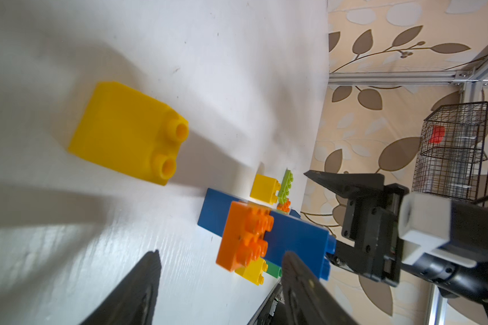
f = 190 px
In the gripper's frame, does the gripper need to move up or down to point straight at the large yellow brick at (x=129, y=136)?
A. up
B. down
A.
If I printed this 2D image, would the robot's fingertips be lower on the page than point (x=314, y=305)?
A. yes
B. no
B.
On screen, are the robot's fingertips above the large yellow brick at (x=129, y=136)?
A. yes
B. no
B.
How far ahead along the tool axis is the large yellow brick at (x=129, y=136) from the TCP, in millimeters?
9 millimeters
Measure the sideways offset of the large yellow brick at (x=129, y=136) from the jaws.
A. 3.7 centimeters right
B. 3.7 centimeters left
B.
